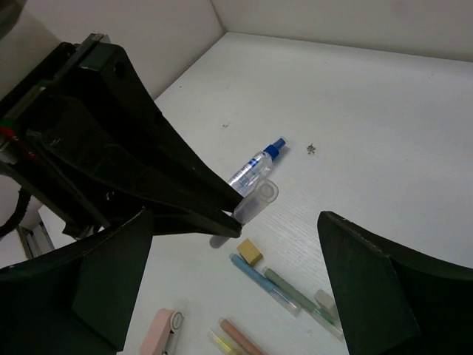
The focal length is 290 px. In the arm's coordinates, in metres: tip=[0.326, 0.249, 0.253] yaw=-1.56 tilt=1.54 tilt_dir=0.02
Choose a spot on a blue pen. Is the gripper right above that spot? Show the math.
Blue pen: pixel (245, 268)
Going straight down, the gripper lands at: (316, 325)
Gap right in the picture ≈ -0.081 m
Gap up in the picture ≈ 0.077 m
Picture right, in the arm's axes = (cos(yaw), sin(yaw)) = (cos(-1.56), sin(-1.56)) = (0.011, -1.000)
Picture up, in the arm's axes = (-sin(yaw), cos(yaw)) = (1.000, 0.011)
Move = gap right × picture right + gap up × picture up = -0.081 × (0.011, -1.000) + 0.077 × (1.000, 0.011) = (0.076, 0.082) m
Target = tip + move = (0.326, 0.249) + (0.076, 0.082) = (0.402, 0.331) m
Length of the move = √(0.076² + 0.082²) = 0.112 m
Lined up (within 0.02 m)? 0.112 ≥ 0.02, so no
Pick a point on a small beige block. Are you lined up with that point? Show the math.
Small beige block: pixel (248, 251)
Going straight down, the gripper lands at: (316, 325)
Gap right in the picture ≈ -0.075 m
Gap up in the picture ≈ 0.097 m
Picture right, in the arm's axes = (cos(yaw), sin(yaw)) = (cos(-1.56), sin(-1.56)) = (0.011, -1.000)
Picture up, in the arm's axes = (-sin(yaw), cos(yaw)) = (1.000, 0.011)
Move = gap right × picture right + gap up × picture up = -0.075 × (0.011, -1.000) + 0.097 × (1.000, 0.011) = (0.096, 0.076) m
Target = tip + move = (0.326, 0.249) + (0.096, 0.076) = (0.422, 0.325) m
Length of the move = √(0.096² + 0.076²) = 0.122 m
Lined up (within 0.02 m)? 0.122 ≥ 0.02, so no
